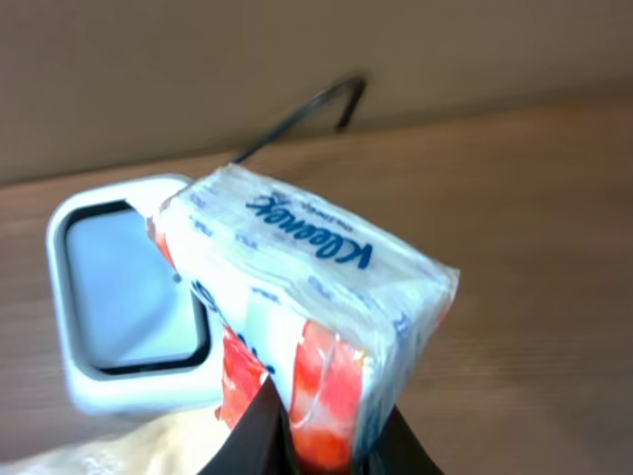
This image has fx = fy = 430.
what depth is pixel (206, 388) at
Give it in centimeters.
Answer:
Approx. 20.7 centimeters.
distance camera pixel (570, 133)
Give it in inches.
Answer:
Approx. 10.0 inches.
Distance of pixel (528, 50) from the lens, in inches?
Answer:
Approx. 9.5 inches.
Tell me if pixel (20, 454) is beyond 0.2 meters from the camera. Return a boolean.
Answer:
True
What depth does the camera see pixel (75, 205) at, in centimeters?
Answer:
Approx. 22.0 centimeters.
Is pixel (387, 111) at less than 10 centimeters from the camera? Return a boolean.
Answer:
False
